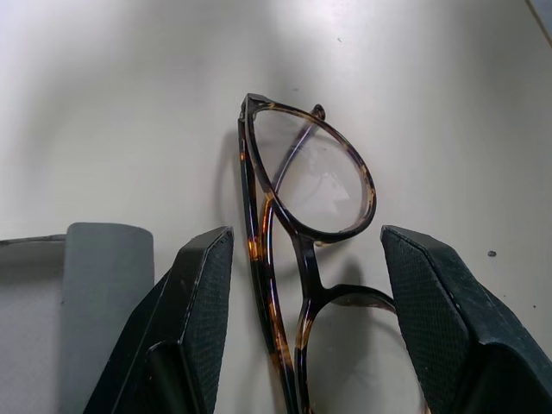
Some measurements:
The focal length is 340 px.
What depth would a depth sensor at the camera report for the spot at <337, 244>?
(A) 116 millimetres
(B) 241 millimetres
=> A
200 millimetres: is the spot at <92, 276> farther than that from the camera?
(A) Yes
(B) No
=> B
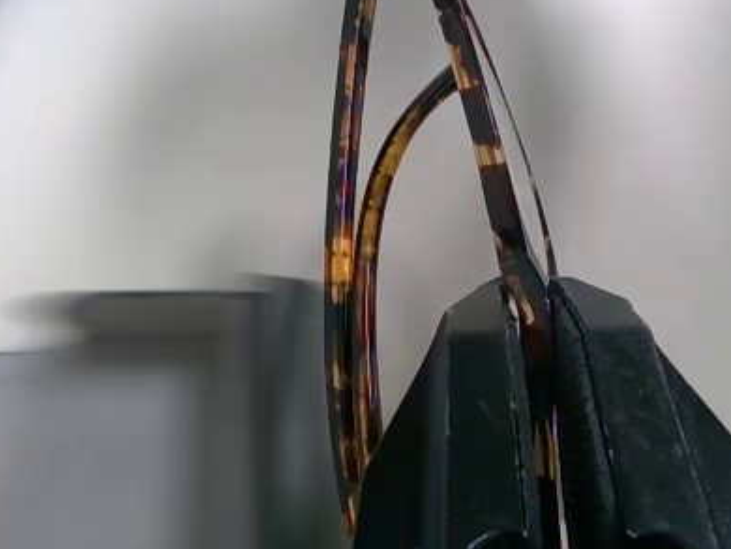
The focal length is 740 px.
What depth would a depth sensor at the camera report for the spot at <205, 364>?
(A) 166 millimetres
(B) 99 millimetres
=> A
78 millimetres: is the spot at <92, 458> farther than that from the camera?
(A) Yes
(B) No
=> A
